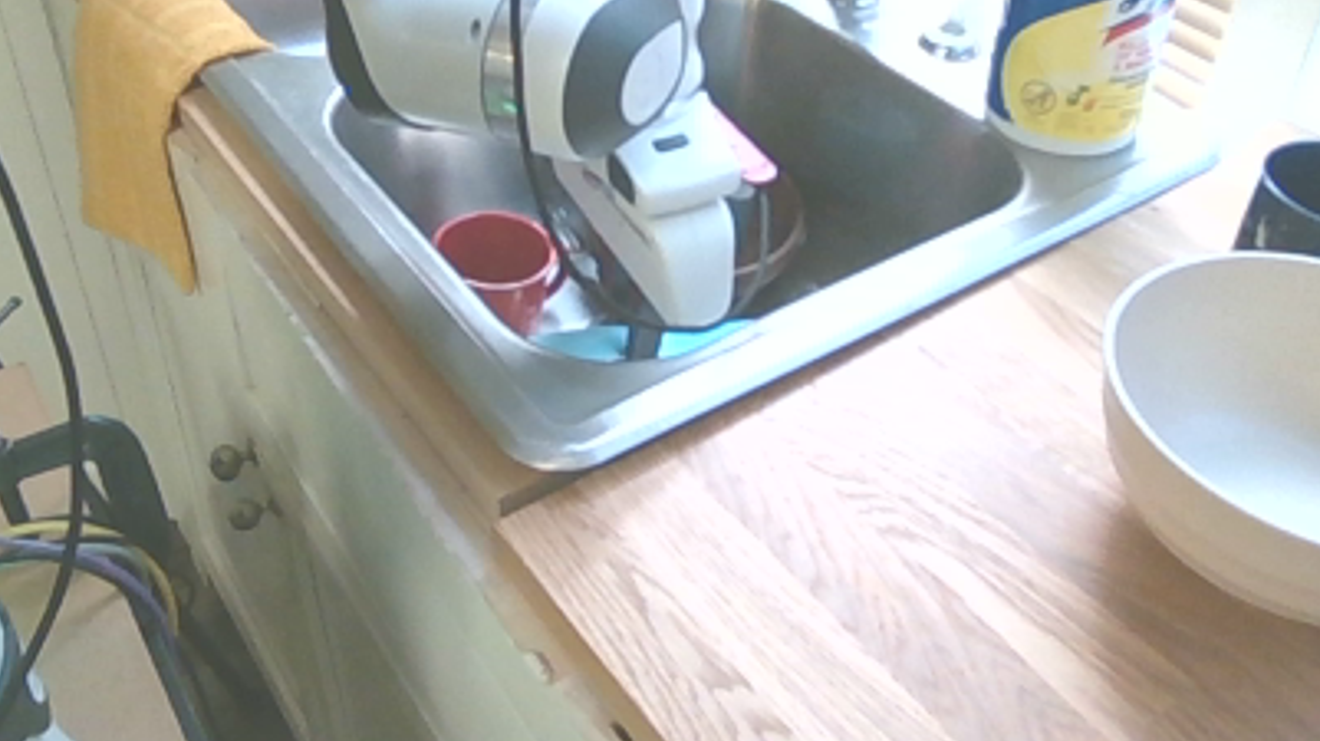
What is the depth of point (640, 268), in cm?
79.1
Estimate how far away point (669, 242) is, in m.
0.730
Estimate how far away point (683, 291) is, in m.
0.744
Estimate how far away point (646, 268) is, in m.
0.781
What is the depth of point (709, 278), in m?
0.747
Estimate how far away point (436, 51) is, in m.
0.656
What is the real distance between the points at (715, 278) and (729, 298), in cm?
1.8
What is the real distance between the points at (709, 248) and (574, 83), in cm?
15.5
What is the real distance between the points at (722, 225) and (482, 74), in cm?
17.6
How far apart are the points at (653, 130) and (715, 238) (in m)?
0.071
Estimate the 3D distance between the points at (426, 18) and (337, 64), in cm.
6.4
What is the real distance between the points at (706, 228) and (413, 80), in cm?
18.6
